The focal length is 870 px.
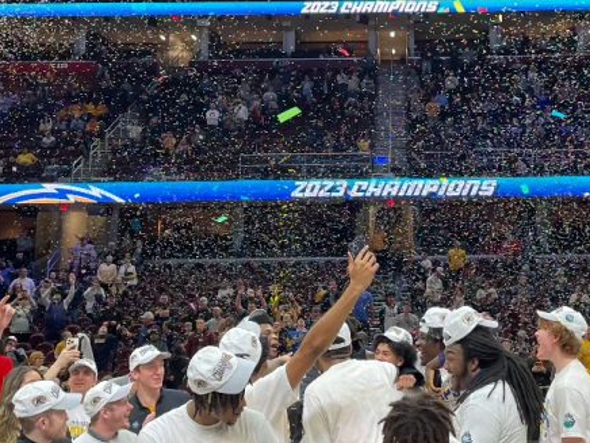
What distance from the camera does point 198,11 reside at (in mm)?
24243

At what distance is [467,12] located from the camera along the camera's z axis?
2363 centimetres

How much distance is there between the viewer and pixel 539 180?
1926 centimetres

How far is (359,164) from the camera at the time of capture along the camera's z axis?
2126 centimetres

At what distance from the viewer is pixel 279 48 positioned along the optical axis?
27.1 m

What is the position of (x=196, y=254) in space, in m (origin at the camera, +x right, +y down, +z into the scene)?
(-2.48, 0.80, 23.22)

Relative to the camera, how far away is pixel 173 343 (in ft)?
43.3

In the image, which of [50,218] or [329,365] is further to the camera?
[50,218]

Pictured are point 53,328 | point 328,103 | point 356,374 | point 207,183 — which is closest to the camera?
point 356,374

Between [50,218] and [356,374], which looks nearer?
[356,374]

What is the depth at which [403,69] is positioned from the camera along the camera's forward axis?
25.6m

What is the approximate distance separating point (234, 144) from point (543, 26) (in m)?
10.5

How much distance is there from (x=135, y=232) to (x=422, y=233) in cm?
768

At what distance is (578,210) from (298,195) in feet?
25.4

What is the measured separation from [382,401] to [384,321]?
12428 mm

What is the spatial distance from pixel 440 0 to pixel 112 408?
67.6ft

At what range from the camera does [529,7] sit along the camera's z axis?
23002 mm

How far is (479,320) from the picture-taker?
3993 mm

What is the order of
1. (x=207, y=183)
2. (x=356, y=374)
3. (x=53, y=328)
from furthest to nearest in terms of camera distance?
(x=207, y=183) > (x=53, y=328) > (x=356, y=374)

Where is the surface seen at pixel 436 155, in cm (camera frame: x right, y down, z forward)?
(348, -163, 2126)

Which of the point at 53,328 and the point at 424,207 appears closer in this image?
the point at 53,328

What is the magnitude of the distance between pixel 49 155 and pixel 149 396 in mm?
18959

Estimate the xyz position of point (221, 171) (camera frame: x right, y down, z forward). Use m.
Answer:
(-1.73, -1.22, 21.26)
